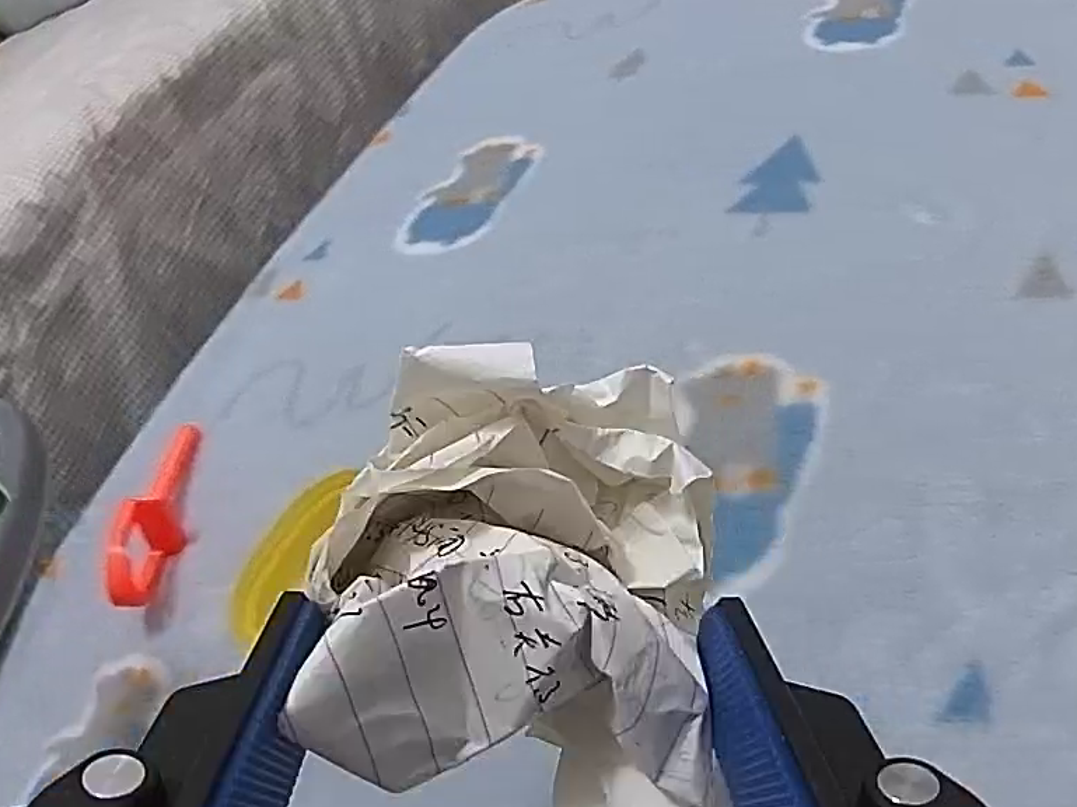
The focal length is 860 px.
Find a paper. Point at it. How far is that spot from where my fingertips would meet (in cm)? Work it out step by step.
Where the fingertips would meet: at (520, 634), depth ≈ 12.9 cm
Paper: at (507, 575), depth ≈ 10.4 cm
Ahead = object depth - fingertip depth = 10.4 - 12.9 = -2.5 cm
Right of the fingertips ≈ -0.2 cm
Down from the fingertips ≈ -1.5 cm
Distance = √(ahead² + right² + down²) = √((-2.5)² + (-0.2)² + (-1.5)²) = 2.9 cm
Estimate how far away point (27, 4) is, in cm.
136.4
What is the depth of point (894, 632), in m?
0.192
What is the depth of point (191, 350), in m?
0.685
